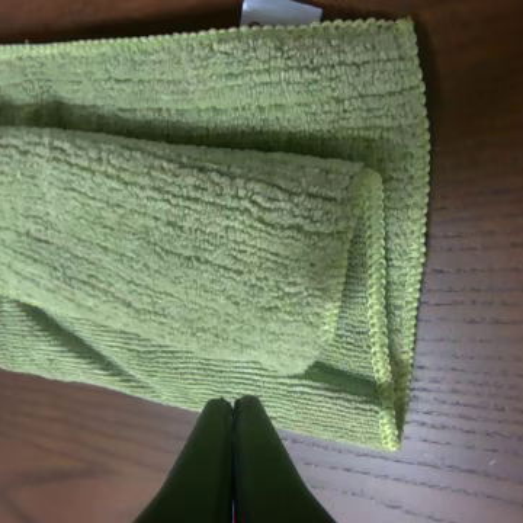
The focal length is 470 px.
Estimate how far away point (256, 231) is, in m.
0.12
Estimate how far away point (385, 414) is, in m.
0.14
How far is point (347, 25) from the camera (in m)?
0.12
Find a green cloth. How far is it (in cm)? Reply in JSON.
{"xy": [116, 212], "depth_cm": 14.0}
